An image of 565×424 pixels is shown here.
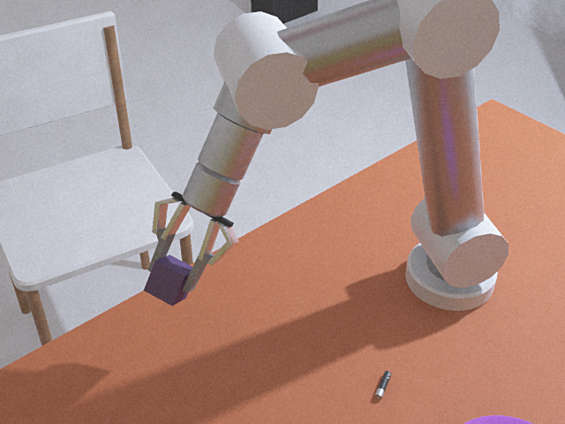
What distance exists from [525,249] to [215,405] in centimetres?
58.4

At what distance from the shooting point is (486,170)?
4.647ft

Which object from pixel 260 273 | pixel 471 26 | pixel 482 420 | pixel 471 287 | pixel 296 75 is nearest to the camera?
pixel 471 26

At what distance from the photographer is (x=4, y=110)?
72.10 inches

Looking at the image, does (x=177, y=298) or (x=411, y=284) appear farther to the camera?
(x=411, y=284)

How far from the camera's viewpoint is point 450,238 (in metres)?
1.07

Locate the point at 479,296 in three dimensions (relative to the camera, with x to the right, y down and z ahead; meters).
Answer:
(0.297, 0.127, 1.123)

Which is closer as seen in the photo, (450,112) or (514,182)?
(450,112)

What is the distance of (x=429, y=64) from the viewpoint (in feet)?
2.77

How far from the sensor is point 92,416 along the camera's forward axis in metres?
0.99

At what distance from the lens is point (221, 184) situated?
37.29 inches

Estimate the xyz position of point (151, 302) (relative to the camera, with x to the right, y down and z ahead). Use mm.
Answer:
(-202, 139, 1149)

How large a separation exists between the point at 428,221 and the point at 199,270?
353 mm

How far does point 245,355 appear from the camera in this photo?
1.07 meters

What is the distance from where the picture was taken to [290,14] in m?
3.71

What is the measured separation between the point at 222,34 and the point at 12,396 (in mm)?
561

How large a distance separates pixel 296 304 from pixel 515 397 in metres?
0.34

